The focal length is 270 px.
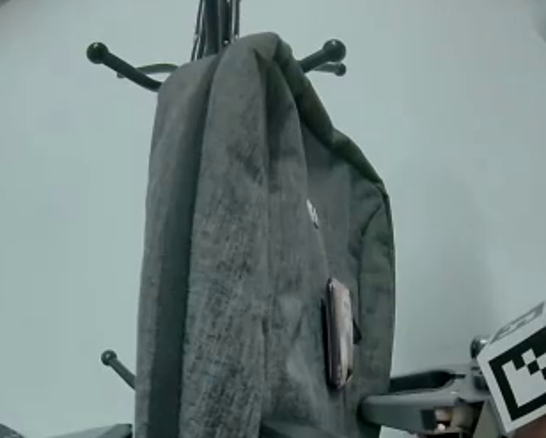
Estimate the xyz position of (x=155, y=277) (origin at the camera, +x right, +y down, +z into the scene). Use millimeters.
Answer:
(-40, 19, 85)

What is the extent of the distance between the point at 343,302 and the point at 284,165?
0.305 ft

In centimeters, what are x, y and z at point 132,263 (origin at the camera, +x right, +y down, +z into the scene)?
(-27.3, 7.8, 47.2)

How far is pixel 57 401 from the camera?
37.0cm

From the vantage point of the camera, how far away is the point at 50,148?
55.7 centimetres

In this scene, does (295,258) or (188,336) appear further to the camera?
(295,258)

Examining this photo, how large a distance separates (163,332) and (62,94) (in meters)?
0.86

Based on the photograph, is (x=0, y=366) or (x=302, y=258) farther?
(x=0, y=366)

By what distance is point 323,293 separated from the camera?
0.556 feet

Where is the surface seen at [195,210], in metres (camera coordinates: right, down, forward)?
(-0.027, -0.004, 0.096)

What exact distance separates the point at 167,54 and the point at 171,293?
747 millimetres

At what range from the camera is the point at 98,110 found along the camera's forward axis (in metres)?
0.58

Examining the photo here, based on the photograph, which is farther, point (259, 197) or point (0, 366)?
point (0, 366)

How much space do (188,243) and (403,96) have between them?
0.67m

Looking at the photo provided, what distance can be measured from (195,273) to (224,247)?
1.4 centimetres

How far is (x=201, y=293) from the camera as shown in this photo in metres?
0.08

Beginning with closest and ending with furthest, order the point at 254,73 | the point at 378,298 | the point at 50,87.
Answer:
the point at 254,73
the point at 378,298
the point at 50,87

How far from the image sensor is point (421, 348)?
458 mm

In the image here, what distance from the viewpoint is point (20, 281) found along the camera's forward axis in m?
0.45

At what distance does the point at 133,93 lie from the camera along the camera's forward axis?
1.956ft

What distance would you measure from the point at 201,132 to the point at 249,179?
29 mm

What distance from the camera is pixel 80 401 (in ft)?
1.24

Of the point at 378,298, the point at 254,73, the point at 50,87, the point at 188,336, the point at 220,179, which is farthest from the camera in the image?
the point at 50,87
